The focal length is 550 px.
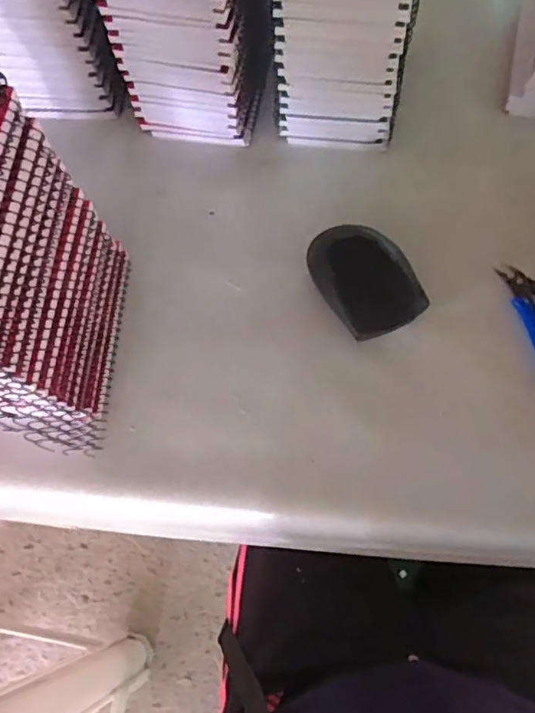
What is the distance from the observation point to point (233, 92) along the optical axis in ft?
1.389

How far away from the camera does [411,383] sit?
390mm

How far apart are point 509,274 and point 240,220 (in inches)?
8.32

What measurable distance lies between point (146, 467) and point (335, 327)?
0.169 meters

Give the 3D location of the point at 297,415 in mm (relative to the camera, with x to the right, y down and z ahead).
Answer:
(22, 42, 386)

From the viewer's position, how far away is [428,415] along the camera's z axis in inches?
15.04

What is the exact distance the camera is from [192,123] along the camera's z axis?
1.510ft

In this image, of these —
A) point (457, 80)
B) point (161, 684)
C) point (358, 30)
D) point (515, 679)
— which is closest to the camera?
point (358, 30)

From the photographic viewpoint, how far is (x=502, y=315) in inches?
15.61

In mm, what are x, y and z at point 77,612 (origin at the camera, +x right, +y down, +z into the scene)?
(-378, 511, 1078)

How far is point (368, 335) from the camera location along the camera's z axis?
38.9cm

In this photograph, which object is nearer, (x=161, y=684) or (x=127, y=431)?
(x=127, y=431)

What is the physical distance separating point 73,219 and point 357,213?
214mm

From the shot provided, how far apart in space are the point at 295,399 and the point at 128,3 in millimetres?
283

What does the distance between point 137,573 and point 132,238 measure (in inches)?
33.80

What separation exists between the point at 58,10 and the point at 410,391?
0.366m

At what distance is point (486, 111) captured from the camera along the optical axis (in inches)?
18.37

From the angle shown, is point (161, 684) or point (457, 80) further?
point (161, 684)

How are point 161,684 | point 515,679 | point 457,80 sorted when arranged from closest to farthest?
point 515,679
point 457,80
point 161,684

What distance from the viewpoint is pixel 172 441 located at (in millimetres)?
386

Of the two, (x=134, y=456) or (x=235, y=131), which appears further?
(x=235, y=131)

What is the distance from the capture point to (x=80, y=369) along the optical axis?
1.188 ft

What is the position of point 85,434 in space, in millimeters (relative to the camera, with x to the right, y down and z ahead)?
(-124, 54, 375)
